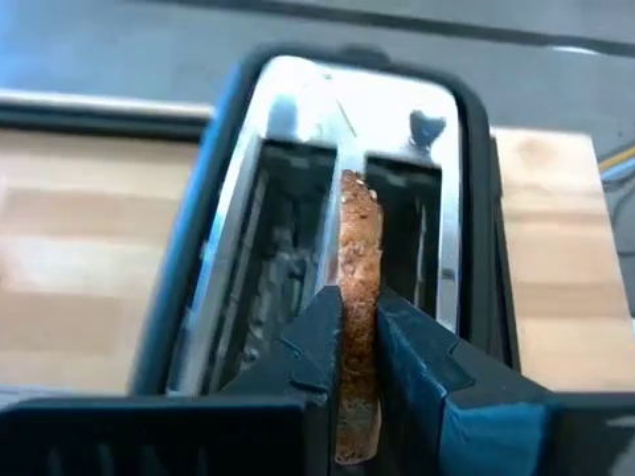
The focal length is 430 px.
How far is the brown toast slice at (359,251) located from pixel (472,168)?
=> They're about 4.6 inches apart.
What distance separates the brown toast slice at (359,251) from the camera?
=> Close to 4.1 inches.
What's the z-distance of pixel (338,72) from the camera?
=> The depth is 8.2 inches.
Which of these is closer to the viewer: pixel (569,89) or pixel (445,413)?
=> Pixel (445,413) is closer to the camera.
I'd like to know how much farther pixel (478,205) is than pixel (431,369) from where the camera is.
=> It's 4.9 inches farther away.
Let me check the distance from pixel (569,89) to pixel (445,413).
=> Just about 73.2 inches.
